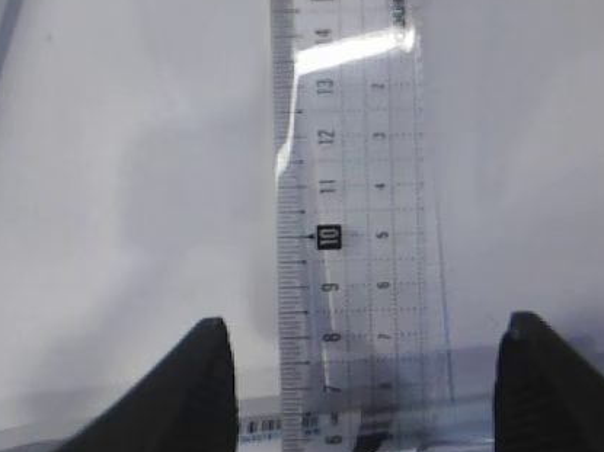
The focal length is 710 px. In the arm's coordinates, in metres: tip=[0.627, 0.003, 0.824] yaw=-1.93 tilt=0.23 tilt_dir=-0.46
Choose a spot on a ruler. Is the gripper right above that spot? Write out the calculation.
Ruler: at (360, 287)
Where the gripper would land: (356, 283)
Gap right in the image ≈ 0.001 m
Gap up in the image ≈ -0.001 m
Image right, in the arm's axes = (cos(yaw), sin(yaw)) = (cos(-1.93), sin(-1.93)) = (-0.352, -0.936)
Image up, in the arm's axes = (-sin(yaw), cos(yaw)) = (0.936, -0.352)
Move = gap right · image right + gap up · image up = 0.001 · (-0.352, -0.936) + (-0.001) · (0.936, -0.352) = (-0.001, -0.001) m
Goal = tip + move = (0.627, 0.003) + (-0.001, -0.001) = (0.626, 0.002) m
Distance to move = √((-0.001)² + (-0.001)²) = 0.001 m
Lined up (within 0.02 m)? 0.001 < 0.02, so yes
